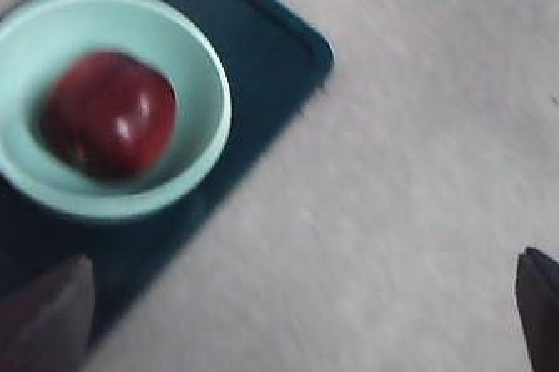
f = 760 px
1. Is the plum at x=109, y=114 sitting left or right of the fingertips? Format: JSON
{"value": "left"}
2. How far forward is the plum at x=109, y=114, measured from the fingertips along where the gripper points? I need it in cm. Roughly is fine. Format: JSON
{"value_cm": 24}
